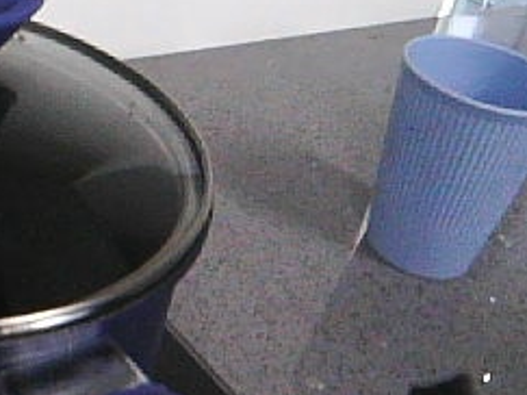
I'd like the real length of the pale blue ribbed cup, please. -> Around 12.1 centimeters.
gripper aperture needed for the pale blue ribbed cup? -> Around 6.7 centimeters.
